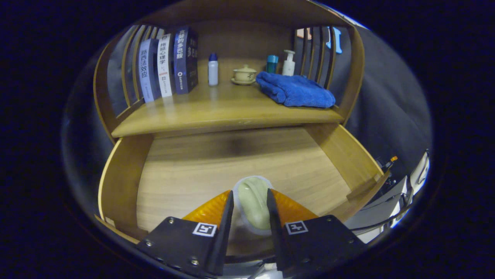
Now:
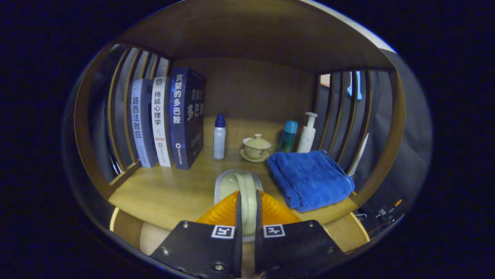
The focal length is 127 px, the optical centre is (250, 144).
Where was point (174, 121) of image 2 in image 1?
[178, 57]
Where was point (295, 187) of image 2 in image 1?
[278, 85]
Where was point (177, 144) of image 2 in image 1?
[179, 73]
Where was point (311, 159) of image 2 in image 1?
[292, 78]
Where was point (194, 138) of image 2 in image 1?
[192, 71]
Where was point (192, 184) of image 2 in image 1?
[192, 98]
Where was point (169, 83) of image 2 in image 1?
[173, 36]
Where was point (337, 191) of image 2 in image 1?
[318, 94]
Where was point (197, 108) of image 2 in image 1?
[193, 51]
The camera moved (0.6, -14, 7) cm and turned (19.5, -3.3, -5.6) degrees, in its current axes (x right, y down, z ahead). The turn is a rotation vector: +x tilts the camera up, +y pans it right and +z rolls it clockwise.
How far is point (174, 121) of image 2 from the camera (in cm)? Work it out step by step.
Same point in image 1: (178, 57)
Lens distortion: too large to triangulate
Depth by eye ≈ 23.1 cm
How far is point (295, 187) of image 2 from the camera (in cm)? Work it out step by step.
Same point in image 1: (278, 85)
Lens distortion: too large to triangulate
Depth by eye ≈ 20.5 cm
